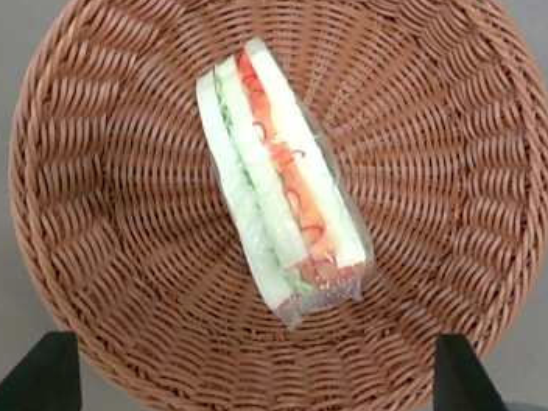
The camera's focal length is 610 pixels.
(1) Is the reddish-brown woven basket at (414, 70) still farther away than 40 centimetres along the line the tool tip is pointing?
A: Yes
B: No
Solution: B
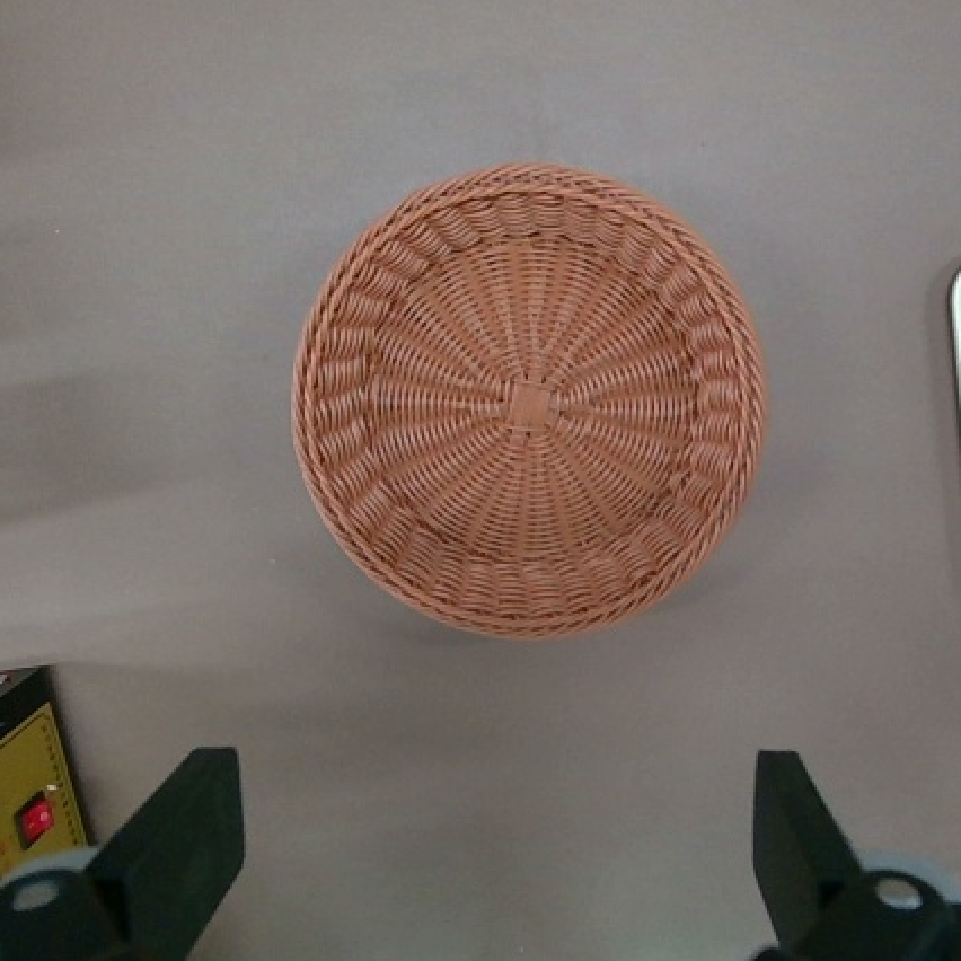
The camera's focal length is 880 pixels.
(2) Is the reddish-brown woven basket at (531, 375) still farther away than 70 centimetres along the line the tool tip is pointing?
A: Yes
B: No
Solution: B
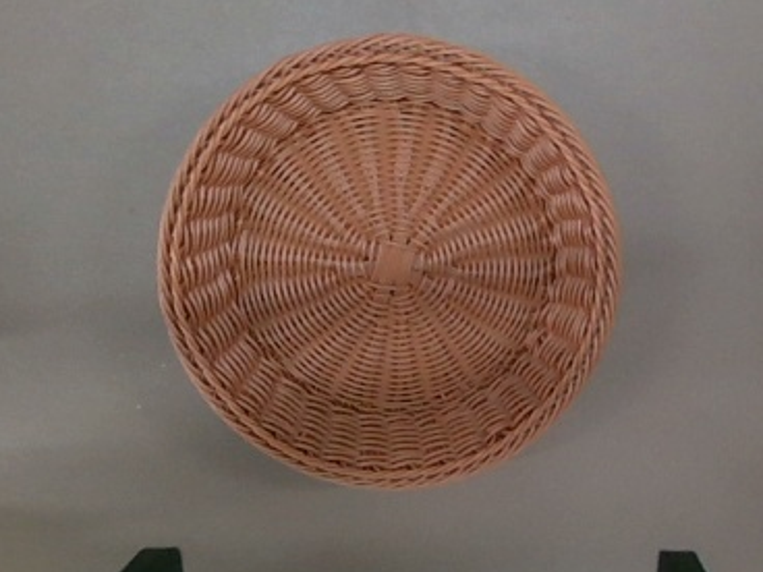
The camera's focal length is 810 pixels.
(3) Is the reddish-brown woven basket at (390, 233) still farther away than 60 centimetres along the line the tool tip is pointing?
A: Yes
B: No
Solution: B
